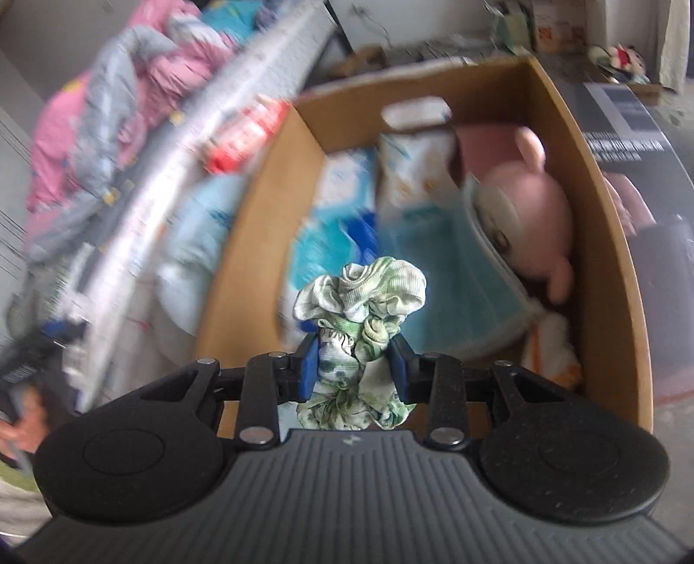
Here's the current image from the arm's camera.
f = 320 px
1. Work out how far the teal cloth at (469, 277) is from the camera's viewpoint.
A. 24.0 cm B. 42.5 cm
A
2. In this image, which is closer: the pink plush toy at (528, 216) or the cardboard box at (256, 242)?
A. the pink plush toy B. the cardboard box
A
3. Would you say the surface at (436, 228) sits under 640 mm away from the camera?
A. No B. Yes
B
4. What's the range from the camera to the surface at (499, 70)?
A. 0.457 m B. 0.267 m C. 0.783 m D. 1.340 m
B
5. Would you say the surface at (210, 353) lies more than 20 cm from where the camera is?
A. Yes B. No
A
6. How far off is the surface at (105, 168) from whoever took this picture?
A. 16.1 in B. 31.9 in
B
